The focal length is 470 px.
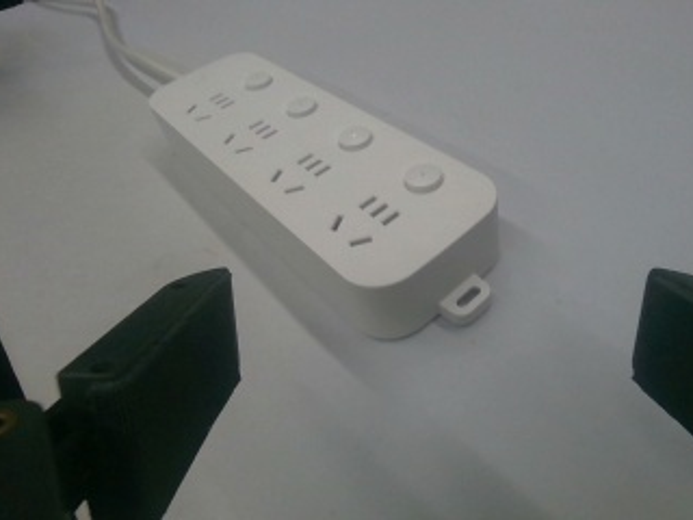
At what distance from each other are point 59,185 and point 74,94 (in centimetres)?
11.7

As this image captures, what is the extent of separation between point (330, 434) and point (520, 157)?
15.7 centimetres

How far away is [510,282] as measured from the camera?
17.7 cm

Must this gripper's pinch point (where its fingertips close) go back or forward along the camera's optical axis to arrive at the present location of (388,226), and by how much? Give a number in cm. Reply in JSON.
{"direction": "forward", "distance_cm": 5.3}

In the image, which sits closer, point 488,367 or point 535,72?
point 488,367

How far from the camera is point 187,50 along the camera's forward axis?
0.376 m

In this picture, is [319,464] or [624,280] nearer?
[319,464]

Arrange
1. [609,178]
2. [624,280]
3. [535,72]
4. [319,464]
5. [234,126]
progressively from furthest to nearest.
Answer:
[535,72]
[234,126]
[609,178]
[624,280]
[319,464]

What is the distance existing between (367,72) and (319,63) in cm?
4.0

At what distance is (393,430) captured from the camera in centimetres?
14.9

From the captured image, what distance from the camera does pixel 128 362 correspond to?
65mm

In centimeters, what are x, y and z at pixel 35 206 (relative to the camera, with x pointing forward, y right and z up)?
(26.9, -16.9, 2.9)

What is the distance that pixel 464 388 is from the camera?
0.153 m

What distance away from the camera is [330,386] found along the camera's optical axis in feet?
0.536

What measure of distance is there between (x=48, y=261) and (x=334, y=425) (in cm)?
17.0

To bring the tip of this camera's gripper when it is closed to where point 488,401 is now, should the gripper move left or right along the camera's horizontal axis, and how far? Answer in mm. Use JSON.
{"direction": "right", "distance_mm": 28}

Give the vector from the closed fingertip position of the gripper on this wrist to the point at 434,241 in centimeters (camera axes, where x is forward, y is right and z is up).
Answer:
(4.4, 1.2, 1.3)

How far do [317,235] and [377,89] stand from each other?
0.509 feet

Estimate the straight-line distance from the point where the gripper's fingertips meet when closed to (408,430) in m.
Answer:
0.060

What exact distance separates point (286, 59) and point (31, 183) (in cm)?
17.7

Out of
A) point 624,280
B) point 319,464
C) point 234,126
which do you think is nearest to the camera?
point 319,464

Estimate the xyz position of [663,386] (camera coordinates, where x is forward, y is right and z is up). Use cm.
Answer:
(8.3, 5.9, -2.4)

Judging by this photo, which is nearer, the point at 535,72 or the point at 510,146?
the point at 510,146

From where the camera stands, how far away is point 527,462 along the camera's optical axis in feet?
0.441

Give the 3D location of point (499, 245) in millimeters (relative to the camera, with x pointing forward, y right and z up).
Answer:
(178, 59, 5)

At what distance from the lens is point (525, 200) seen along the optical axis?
20.4 cm

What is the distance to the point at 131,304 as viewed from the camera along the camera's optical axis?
20.7 cm
